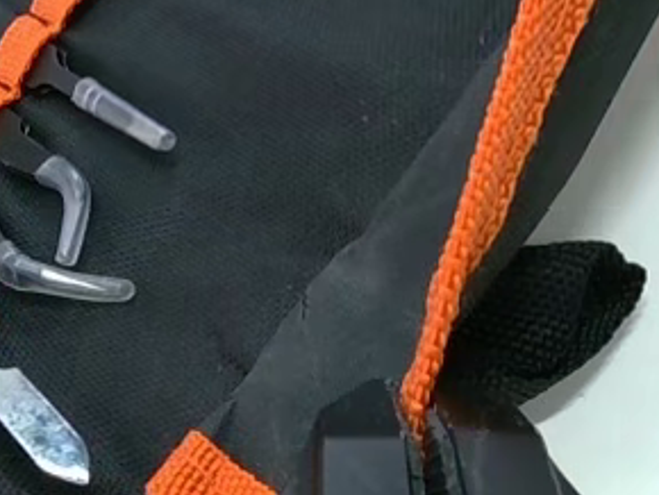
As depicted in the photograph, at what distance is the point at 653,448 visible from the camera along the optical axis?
0.104 metres

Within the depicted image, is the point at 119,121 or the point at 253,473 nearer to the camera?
the point at 253,473

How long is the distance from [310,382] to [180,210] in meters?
0.050

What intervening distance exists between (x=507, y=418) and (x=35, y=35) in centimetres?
13.7

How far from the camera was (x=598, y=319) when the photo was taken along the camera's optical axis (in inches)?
4.51

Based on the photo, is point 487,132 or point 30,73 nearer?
point 487,132

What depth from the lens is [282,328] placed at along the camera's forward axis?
121 millimetres

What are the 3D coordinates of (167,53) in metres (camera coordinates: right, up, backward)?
(-0.030, 0.036, -0.169)

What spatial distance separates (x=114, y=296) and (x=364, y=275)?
47 mm

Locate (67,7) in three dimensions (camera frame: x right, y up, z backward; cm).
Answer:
(-5.2, 4.7, -18.1)

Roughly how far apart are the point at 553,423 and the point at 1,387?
82 millimetres

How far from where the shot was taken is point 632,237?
12.1 centimetres

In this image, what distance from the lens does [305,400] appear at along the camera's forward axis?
0.364 feet

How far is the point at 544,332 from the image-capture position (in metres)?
0.111

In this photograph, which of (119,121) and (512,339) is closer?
(512,339)

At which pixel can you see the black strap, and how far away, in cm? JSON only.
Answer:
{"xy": [557, 305], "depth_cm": 11.1}

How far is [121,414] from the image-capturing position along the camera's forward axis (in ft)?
0.436

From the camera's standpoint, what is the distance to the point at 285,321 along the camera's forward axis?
12.1cm
